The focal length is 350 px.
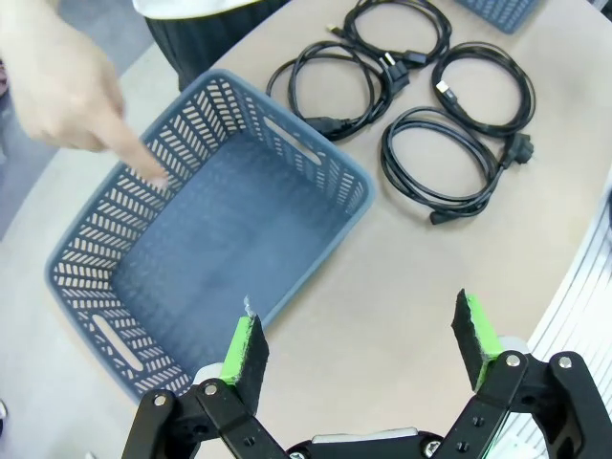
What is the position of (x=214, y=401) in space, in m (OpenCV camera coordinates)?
(-0.026, 0.047, 0.088)

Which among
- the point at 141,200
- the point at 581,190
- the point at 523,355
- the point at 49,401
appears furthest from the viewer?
the point at 49,401

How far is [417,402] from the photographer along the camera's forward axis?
0.375 m

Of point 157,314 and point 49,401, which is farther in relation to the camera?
point 49,401

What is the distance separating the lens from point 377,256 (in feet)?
1.351

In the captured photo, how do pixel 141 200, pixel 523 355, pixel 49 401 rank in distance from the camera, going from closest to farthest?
1. pixel 523 355
2. pixel 141 200
3. pixel 49 401

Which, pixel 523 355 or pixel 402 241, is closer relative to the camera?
pixel 523 355

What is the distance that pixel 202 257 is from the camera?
16.57 inches

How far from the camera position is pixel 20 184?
4.963 feet

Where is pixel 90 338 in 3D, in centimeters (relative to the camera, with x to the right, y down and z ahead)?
(-21.9, 10.4, 29.2)

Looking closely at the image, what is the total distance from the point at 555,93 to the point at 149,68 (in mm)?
1794

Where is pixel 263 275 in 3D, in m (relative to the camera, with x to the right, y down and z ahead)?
(-0.052, 0.049, 0.412)

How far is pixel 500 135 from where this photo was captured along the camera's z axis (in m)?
0.421

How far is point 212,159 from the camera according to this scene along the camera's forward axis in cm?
44.3

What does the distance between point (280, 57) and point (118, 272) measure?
15.25 inches

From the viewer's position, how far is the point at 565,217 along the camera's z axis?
1.326ft

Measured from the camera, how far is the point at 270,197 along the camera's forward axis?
42.9 centimetres

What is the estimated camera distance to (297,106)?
45.1 centimetres

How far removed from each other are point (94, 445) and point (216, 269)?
5.246ft

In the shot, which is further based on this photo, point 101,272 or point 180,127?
point 101,272

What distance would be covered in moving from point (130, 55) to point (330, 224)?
1.900 metres

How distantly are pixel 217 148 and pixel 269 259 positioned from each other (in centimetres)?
16.4

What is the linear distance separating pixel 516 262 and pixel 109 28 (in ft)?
6.668
